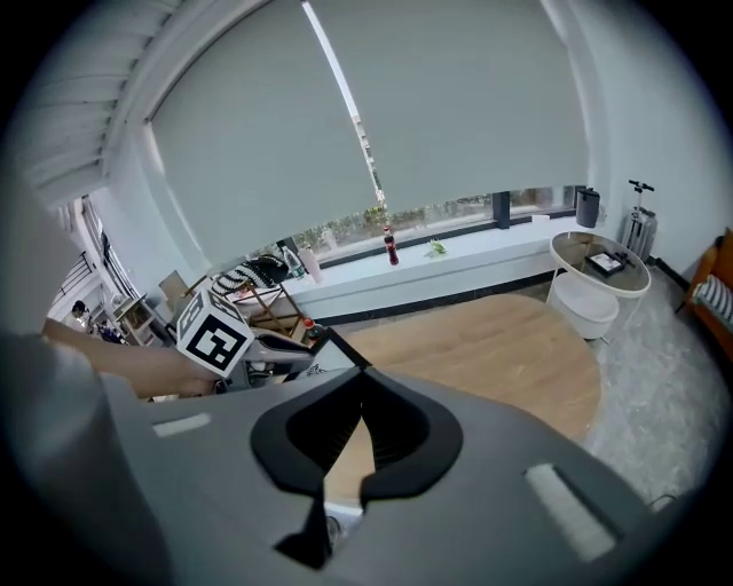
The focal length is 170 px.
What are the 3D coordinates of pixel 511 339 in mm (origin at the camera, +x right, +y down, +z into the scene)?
(422, 151, 405)

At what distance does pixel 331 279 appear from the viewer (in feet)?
4.103

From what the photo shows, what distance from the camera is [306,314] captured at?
1.399 metres

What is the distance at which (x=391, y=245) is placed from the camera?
3.411 ft

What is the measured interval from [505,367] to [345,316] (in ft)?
3.756

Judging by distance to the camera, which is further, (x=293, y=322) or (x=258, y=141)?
(x=293, y=322)

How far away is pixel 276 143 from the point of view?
83.3 cm

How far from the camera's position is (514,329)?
42.3cm

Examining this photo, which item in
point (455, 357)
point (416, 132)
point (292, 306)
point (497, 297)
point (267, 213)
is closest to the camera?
point (455, 357)

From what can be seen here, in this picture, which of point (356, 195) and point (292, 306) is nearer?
point (356, 195)

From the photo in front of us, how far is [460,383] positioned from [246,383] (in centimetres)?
45.5

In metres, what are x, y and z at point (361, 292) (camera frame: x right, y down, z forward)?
(-0.032, 0.035, 1.201)

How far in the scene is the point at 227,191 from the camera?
1.008m

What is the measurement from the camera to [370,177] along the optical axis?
37.32 inches

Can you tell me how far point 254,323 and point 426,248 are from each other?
170.9cm

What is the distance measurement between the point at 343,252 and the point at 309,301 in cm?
49.5

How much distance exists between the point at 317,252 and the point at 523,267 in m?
1.621

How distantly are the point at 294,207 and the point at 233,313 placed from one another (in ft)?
3.683

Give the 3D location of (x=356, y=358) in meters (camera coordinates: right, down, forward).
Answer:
(-0.014, 0.111, 0.258)

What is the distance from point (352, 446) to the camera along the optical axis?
340 millimetres

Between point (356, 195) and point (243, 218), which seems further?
point (243, 218)

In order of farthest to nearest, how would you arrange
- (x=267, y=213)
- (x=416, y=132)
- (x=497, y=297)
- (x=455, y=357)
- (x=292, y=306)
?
(x=292, y=306) > (x=267, y=213) > (x=416, y=132) > (x=497, y=297) > (x=455, y=357)

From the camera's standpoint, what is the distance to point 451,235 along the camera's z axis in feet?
3.854
